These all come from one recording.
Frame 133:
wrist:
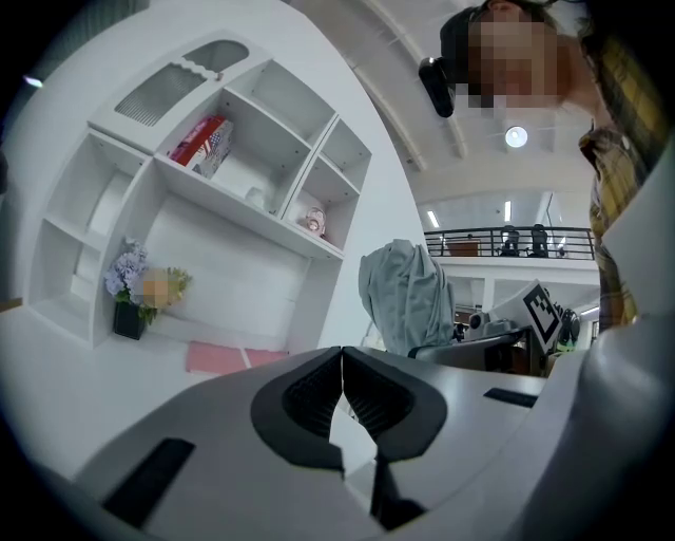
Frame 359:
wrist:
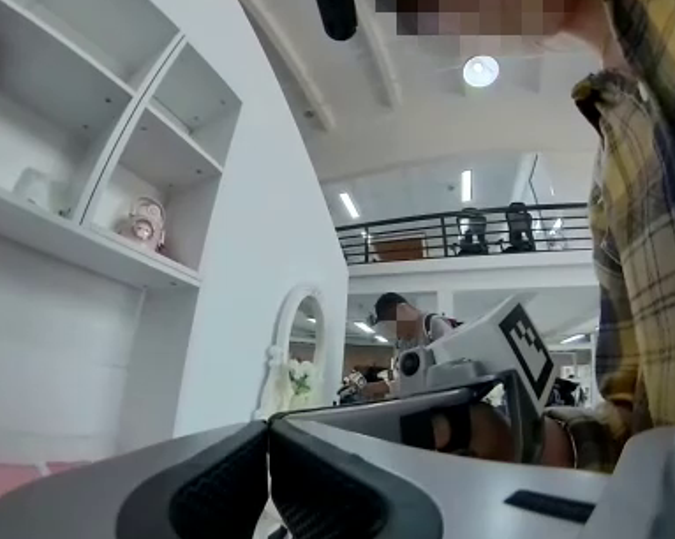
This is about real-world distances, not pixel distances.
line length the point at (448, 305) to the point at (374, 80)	458.5 cm
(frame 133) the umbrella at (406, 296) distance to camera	12.8 cm
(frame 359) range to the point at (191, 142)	54.6 cm
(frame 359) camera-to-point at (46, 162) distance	36.1 cm
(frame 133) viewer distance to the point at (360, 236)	108.2 cm
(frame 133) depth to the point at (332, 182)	66.0 cm
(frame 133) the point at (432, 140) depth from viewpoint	388.2 cm
